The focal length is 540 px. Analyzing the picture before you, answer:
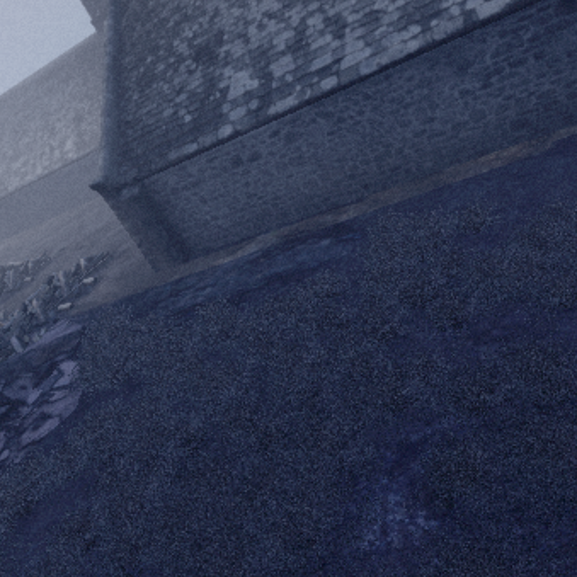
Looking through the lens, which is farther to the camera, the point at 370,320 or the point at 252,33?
the point at 252,33

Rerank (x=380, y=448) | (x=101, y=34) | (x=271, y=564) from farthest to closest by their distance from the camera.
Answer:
1. (x=101, y=34)
2. (x=380, y=448)
3. (x=271, y=564)

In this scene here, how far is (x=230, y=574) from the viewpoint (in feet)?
19.1

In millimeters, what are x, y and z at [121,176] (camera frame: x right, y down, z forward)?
(-4832, -3295, 15755)

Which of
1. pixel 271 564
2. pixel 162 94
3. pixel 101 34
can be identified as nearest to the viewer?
pixel 271 564

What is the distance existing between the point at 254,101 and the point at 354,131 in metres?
2.70

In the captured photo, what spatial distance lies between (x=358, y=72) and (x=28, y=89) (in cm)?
3696

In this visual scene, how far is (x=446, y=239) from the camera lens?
9.55 m

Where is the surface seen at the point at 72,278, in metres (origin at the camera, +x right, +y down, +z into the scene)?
(-8.55, -0.46, 21.71)

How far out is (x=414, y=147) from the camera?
12857 mm

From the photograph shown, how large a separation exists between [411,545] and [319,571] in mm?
1001

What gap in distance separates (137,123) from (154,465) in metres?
10.8

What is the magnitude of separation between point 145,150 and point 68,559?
10.9 metres

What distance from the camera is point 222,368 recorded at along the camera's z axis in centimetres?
953

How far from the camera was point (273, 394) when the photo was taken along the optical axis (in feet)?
28.5

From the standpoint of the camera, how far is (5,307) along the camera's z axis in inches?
907

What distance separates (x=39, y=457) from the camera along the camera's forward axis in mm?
10055

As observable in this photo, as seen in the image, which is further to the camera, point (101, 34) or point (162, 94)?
point (101, 34)

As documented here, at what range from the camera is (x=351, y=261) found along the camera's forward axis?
1136 centimetres

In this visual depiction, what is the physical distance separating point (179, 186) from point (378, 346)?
29.8ft

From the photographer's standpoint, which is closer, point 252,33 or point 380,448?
point 380,448

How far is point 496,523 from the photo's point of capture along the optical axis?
5.37 metres

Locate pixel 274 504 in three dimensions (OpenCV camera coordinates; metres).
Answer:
(-0.15, 2.52, 6.51)
